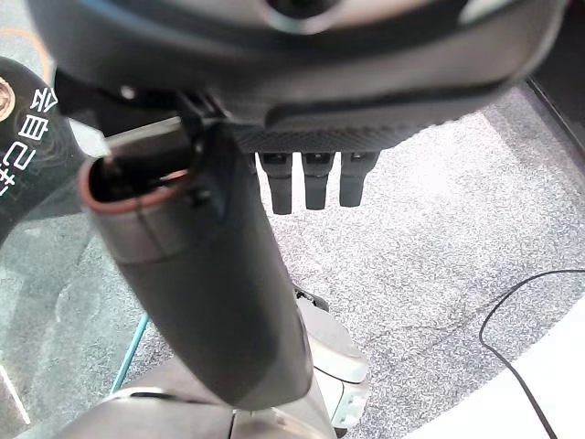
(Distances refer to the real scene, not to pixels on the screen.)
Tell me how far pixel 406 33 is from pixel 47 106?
0.31 metres

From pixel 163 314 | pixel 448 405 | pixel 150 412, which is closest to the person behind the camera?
pixel 163 314

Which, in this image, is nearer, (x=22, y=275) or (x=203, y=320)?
(x=203, y=320)

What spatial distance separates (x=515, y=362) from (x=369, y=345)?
304 mm

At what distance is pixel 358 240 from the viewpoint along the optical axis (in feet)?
1.91

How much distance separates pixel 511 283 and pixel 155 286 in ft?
2.38

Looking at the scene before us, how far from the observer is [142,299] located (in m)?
0.06

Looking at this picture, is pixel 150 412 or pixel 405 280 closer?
pixel 150 412

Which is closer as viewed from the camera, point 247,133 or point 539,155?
point 247,133

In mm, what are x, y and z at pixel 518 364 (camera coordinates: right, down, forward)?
(467, 283, 562)

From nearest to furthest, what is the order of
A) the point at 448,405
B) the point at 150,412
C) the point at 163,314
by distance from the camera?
the point at 163,314 < the point at 150,412 < the point at 448,405

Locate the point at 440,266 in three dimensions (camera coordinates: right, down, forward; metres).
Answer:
(0.313, 0.083, 0.580)

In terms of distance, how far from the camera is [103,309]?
54.9 cm

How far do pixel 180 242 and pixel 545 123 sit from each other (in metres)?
0.88

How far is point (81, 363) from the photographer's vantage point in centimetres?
53.2

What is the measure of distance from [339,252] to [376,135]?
1.689 ft

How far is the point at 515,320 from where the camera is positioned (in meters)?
0.57

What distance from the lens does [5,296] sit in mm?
552

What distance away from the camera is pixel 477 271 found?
1.909ft

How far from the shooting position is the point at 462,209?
0.60 meters

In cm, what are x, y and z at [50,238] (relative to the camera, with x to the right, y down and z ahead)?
(-50.3, 2.3, 57.1)

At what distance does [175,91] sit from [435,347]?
25.94 inches

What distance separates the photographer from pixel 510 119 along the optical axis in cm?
63.2
